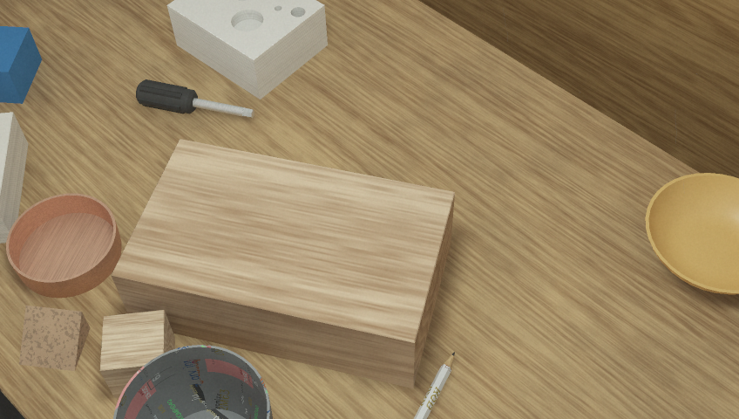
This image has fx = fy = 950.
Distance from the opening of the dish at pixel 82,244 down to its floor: 1.0 inches
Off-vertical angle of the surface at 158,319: 90 degrees
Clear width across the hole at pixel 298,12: 0.6 inches
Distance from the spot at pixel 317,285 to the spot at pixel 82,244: 10.1 inches
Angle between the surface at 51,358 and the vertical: 56 degrees
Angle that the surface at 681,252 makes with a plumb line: 90 degrees
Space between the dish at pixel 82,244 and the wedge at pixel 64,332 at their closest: 1.0 inches
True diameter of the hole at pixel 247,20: 1.3 inches
